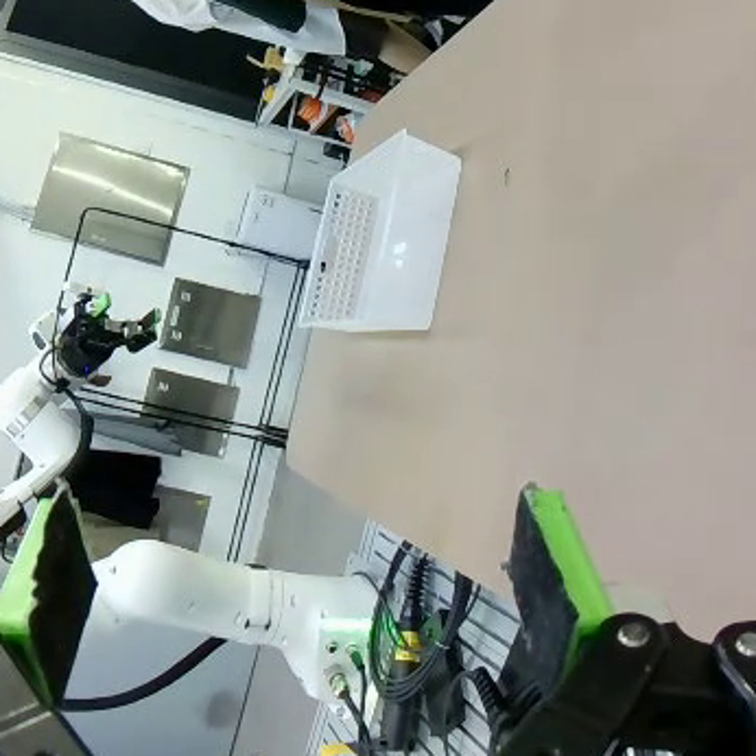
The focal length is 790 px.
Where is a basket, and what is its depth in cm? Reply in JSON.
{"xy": [341, 258], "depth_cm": 101.7}
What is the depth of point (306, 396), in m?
1.18
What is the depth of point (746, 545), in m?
0.34
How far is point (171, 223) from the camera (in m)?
4.25
